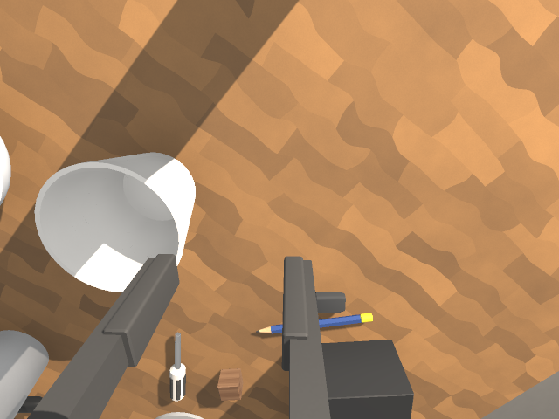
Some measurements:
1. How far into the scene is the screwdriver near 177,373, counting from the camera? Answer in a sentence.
The screwdriver near 177,373 lies at roughly 33.2 cm from the camera.
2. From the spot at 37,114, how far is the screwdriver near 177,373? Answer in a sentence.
The distance separating the spot at 37,114 and the screwdriver near 177,373 is roughly 27.5 cm.
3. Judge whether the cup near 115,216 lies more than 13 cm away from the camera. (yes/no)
Yes
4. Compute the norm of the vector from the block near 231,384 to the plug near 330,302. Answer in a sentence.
The segment joining the block near 231,384 and the plug near 330,302 has a length of 14.3 cm.
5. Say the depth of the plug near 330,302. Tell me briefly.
The depth of the plug near 330,302 is 29.8 cm.
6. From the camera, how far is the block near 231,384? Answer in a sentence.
The distance from the camera to the block near 231,384 is 33.0 cm.
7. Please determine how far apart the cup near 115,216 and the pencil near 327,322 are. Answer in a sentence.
The real-world distance between the cup near 115,216 and the pencil near 327,322 is approximately 21.8 cm.
